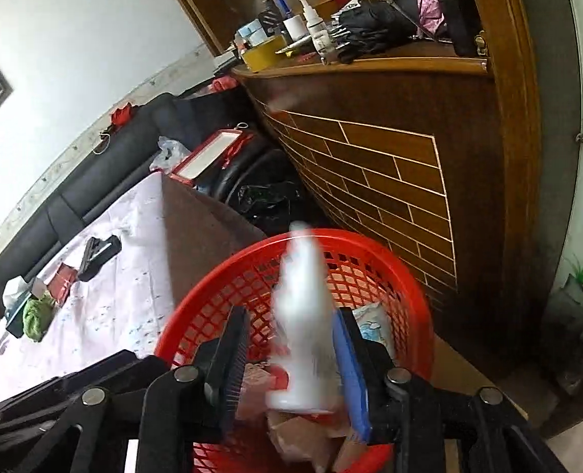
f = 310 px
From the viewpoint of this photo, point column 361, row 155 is 560 millimeters away.
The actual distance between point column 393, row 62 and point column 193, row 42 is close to 1625 millimeters.
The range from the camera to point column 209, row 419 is 68 millimeters.
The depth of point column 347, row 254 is 234 millimeters.
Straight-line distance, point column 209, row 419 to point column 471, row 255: 513 millimeters.
